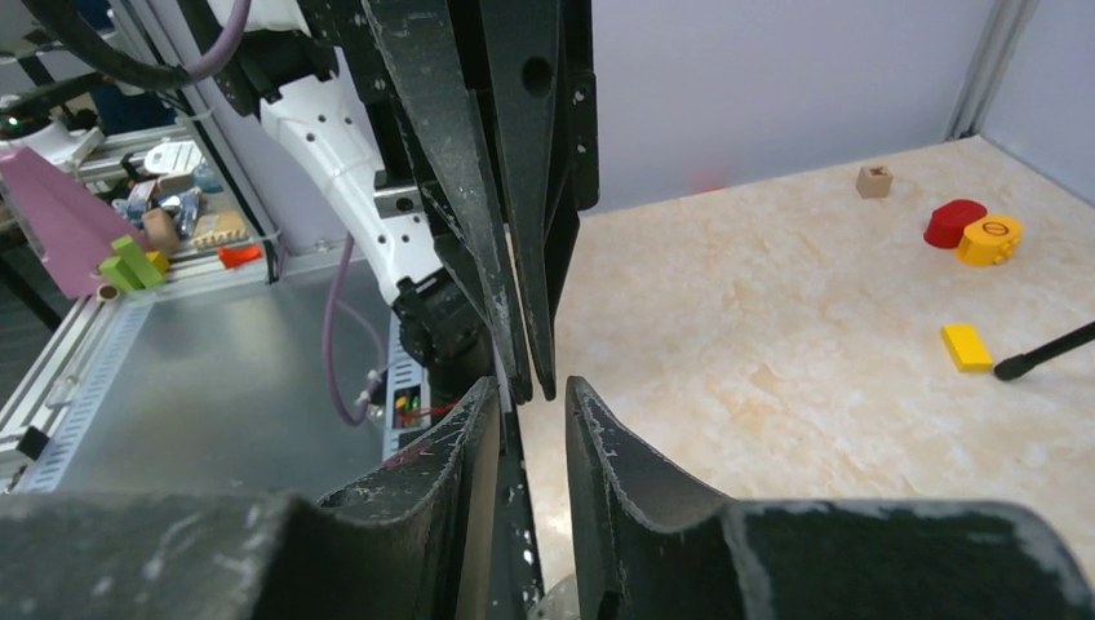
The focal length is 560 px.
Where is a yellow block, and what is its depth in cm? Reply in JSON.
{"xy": [971, 355], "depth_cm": 51.2}
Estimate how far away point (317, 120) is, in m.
0.45
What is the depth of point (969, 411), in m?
0.49
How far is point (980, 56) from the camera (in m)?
0.76
